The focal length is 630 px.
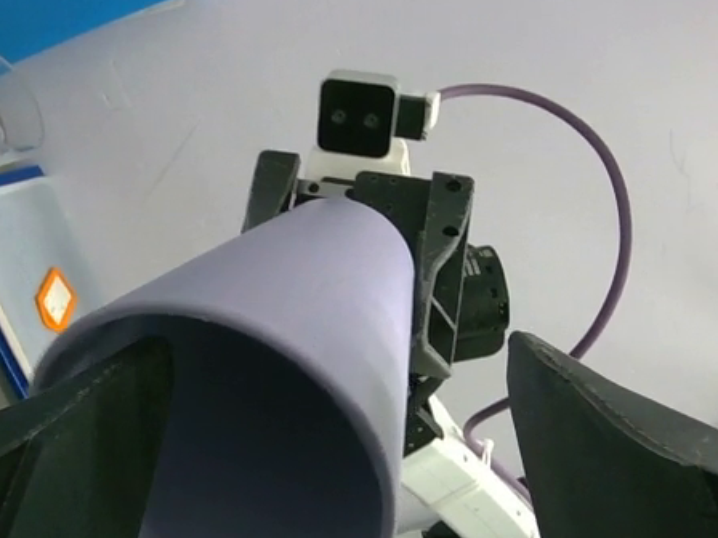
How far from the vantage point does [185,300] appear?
11.5 cm

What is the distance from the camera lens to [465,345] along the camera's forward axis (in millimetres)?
404

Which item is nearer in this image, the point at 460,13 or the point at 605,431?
the point at 605,431

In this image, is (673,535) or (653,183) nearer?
(673,535)

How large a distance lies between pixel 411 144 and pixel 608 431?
26.83 inches

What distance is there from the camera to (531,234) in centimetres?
78.3

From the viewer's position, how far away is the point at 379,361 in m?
0.138

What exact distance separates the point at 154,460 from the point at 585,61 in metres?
0.723

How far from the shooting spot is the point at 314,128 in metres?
0.744

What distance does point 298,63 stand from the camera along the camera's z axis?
72.3 centimetres

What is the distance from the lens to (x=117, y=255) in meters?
0.783

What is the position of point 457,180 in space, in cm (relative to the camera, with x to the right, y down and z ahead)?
(4.9, -4.5, 31.8)

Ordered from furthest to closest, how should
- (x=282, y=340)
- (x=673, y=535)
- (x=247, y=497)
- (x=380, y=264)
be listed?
(x=380, y=264) > (x=247, y=497) > (x=282, y=340) > (x=673, y=535)

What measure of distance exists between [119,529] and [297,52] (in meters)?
0.676

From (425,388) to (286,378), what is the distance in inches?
8.75

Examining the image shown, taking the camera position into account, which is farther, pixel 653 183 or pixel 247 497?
pixel 653 183

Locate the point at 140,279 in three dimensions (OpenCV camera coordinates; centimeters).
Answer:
(-28.1, 1.3, 79.2)

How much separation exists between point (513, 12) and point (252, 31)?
0.298 metres

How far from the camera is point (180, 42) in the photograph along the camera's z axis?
2.343 feet

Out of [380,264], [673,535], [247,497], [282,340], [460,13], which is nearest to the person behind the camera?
[673,535]

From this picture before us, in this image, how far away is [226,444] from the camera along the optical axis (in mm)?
184

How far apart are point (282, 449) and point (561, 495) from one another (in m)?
0.097

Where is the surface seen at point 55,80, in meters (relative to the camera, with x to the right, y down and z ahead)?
(-0.361, -0.224, 0.722)
